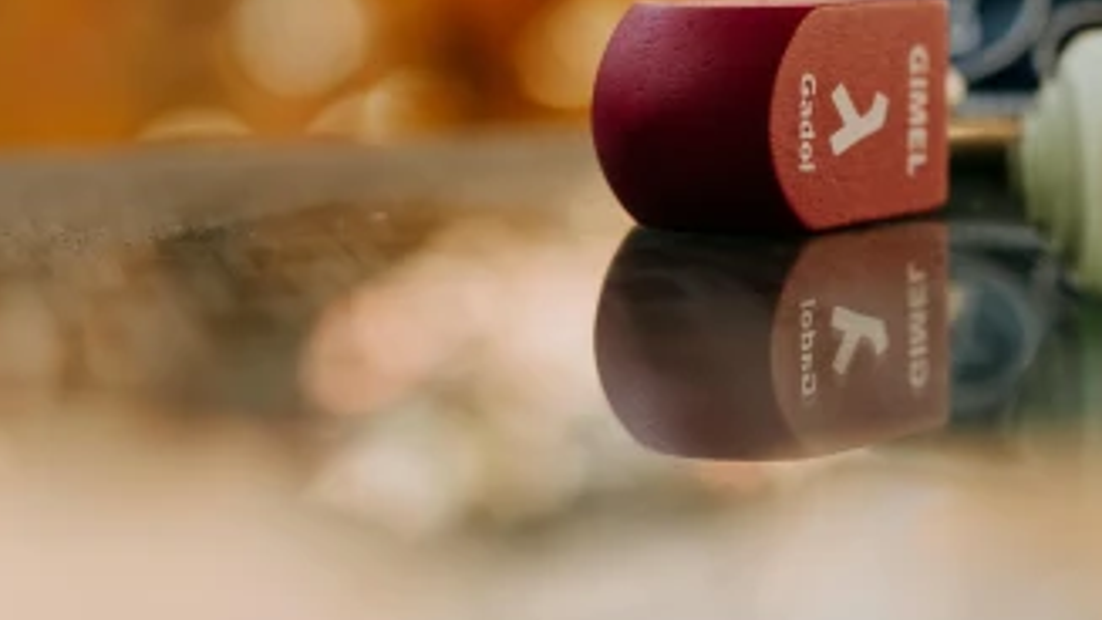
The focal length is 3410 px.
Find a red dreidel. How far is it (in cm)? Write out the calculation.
Pixel: (776, 112)
Edge pixels: (591, 122), (945, 102)
Apparent size = sqrt((945 - 591)^2 + (122 - 102)^2) = 355 px
True size ≈ 3.6 cm
Distance = focal length * true size / apparent size = 3410 * 3.6 / 355 = 34.6 cm
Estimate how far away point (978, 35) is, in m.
0.405
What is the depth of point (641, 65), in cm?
34.2
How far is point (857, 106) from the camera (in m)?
0.348
